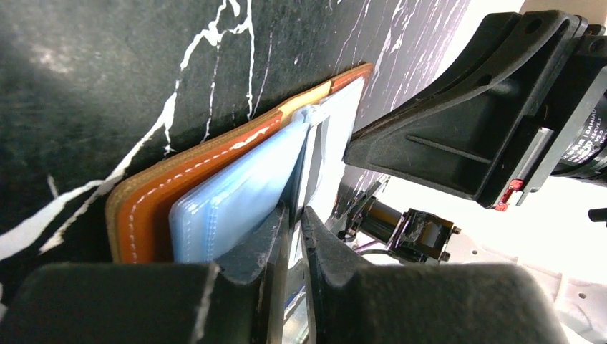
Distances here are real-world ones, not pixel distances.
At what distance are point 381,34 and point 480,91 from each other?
0.061 meters

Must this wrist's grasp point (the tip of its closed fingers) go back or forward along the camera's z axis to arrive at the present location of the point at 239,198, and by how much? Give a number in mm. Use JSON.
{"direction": "back", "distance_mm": 65}

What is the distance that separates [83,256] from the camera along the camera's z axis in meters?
0.062

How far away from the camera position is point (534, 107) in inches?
6.21

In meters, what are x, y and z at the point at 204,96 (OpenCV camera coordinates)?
(-0.022, -0.018, 0.072)

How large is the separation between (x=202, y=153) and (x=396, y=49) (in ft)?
0.637

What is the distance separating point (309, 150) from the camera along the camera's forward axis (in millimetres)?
124

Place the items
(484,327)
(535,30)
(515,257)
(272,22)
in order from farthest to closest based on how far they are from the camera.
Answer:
(515,257), (535,30), (272,22), (484,327)

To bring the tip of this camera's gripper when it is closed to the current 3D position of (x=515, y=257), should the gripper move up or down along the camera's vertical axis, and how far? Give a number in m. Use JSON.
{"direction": "down", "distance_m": 0.098}

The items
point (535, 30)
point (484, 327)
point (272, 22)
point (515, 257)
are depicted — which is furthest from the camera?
point (515, 257)

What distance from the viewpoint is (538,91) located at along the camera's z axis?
153mm

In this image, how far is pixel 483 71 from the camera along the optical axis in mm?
161

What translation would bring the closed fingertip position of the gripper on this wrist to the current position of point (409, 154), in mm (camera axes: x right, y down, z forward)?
(66, -30, 27)

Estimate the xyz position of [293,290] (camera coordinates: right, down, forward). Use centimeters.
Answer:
(-0.5, 11.6, 31.0)

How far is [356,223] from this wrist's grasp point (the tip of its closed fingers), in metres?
0.390

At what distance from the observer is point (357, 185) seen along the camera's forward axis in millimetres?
400

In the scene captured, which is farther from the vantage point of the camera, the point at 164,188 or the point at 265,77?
the point at 265,77

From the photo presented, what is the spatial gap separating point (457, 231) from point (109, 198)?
501 mm

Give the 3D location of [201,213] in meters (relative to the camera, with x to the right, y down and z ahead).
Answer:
(-0.022, 0.009, 0.070)

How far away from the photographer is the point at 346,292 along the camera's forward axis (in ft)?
0.132

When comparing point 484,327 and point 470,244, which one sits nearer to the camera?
point 484,327

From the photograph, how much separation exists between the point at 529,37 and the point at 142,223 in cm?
18.5

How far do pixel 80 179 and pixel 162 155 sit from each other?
0.018m

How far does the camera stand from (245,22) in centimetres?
7.2

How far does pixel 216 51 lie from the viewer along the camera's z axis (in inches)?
2.70

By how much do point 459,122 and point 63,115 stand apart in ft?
0.580

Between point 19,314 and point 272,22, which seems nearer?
point 19,314
